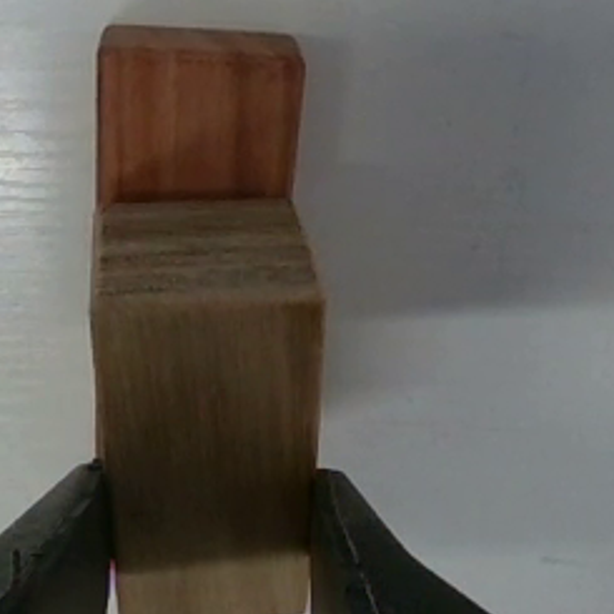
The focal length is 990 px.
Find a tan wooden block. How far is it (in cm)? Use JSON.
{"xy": [206, 291], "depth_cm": 12.9}
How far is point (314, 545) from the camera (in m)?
0.14
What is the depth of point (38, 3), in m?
0.15
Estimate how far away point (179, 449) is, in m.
0.14
